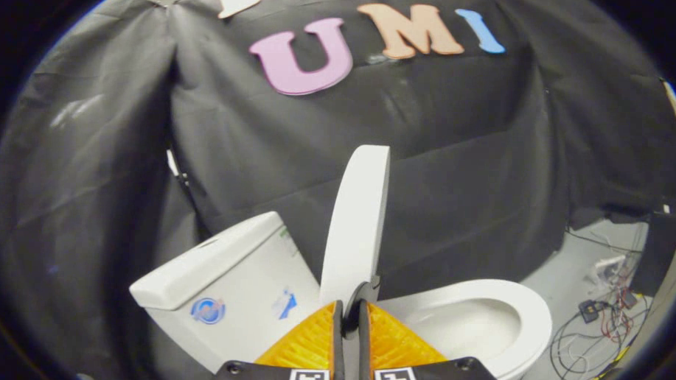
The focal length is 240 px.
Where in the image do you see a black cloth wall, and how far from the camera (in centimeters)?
(465, 156), 72.3 centimeters

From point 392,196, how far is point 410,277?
0.330 metres

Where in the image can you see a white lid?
[358, 219]

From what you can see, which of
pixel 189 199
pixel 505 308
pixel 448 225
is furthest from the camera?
pixel 448 225

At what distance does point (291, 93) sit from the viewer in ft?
2.201

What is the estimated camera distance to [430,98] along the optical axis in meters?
0.687

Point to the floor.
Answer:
(568,266)

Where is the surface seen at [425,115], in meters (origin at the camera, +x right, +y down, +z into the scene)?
(0.272, -0.275, 0.698)

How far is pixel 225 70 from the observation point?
64.4cm

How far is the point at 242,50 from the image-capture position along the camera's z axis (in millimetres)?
636

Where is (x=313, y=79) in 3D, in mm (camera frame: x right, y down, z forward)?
(-77, -388, 662)

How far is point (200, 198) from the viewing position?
0.651 metres

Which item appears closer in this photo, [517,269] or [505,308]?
[505,308]

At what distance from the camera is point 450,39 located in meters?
0.636

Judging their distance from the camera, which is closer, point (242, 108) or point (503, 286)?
point (503, 286)

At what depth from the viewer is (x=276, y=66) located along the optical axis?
2.128 feet

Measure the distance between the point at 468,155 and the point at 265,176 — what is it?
2.152 ft

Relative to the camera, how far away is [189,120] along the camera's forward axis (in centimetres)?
63.3

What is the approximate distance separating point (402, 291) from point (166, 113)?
3.471 ft

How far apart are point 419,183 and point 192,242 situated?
2.302ft
